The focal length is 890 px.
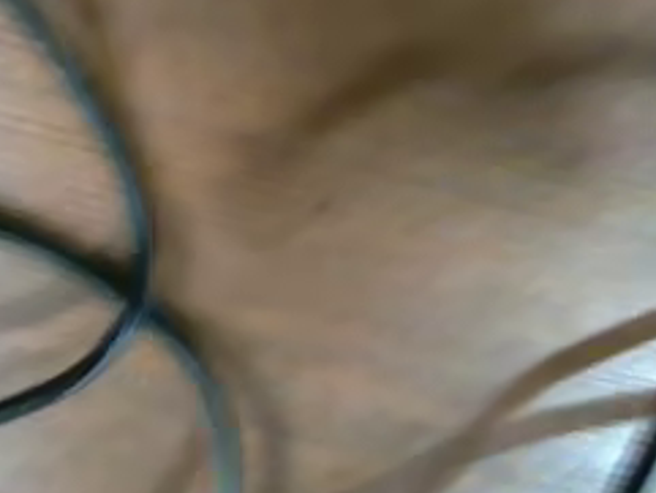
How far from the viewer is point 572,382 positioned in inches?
5.16

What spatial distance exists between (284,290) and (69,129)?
0.121ft

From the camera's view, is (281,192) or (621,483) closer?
(281,192)

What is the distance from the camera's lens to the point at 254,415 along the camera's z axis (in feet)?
0.452

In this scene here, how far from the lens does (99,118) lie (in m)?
0.116

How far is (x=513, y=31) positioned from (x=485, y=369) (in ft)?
0.165

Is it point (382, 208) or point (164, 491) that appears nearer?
point (382, 208)

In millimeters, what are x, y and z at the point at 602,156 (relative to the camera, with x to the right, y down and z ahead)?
(36, -12, 115)

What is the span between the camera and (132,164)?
0.119m

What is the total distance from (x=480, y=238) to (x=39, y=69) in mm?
62

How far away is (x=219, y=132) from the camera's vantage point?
116 mm

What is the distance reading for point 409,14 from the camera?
4.23 inches

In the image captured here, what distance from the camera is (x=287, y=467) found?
0.142 meters

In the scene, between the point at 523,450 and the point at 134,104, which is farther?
the point at 523,450

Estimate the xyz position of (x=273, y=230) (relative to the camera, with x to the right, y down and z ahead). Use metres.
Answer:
(-0.008, -0.002, 0.122)

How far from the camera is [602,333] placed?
12.7 centimetres

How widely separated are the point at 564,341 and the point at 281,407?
0.043 meters

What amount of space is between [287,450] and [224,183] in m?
0.046

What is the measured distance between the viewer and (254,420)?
0.138 meters

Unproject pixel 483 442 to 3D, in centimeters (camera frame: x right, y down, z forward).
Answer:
(2.4, 3.0, 13.7)
